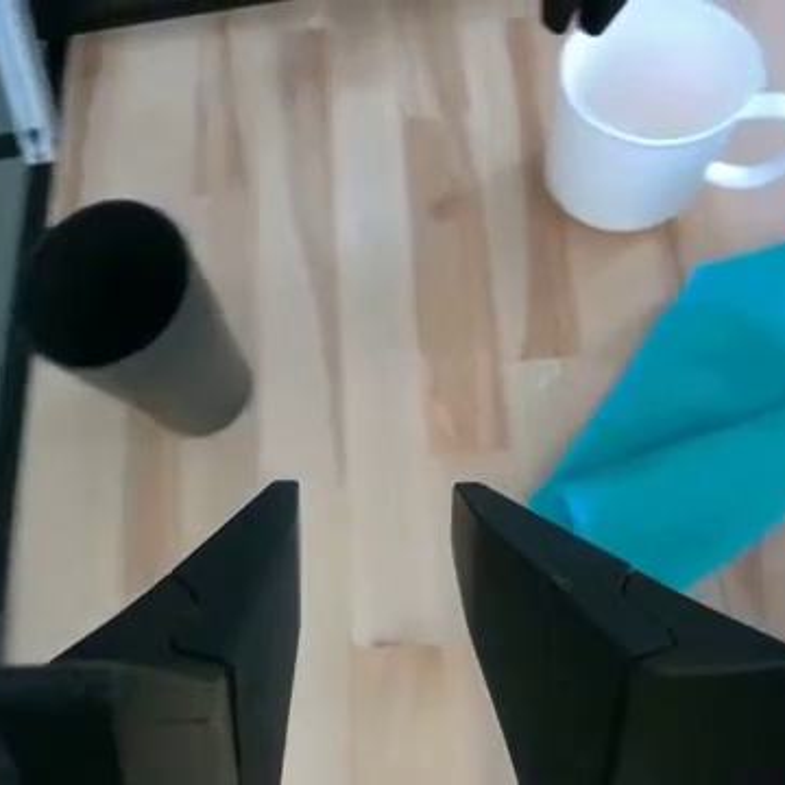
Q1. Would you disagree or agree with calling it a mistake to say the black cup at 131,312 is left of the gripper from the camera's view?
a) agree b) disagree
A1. b

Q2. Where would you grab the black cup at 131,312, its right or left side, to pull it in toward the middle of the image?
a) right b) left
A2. a

